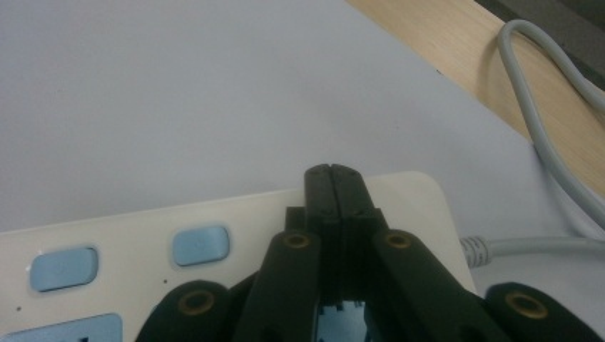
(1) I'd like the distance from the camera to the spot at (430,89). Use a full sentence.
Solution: The distance from the camera to the spot at (430,89) is 175 millimetres.
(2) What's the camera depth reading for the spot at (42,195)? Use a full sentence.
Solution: From the look of it, the spot at (42,195) is 134 millimetres from the camera.
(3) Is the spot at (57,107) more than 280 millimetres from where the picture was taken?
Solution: No
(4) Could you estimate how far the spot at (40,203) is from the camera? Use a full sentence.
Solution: The spot at (40,203) lies at roughly 133 millimetres from the camera.
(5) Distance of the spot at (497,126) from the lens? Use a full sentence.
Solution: Seen from the camera, the spot at (497,126) lies at a depth of 172 millimetres.
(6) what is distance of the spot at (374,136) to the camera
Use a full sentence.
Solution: The spot at (374,136) is at a depth of 162 millimetres.
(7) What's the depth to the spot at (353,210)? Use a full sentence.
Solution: From where the picture was taken, the spot at (353,210) is about 81 millimetres away.
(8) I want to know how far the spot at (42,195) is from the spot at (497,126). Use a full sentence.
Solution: From the spot at (42,195) to the spot at (497,126) it is 228 millimetres.
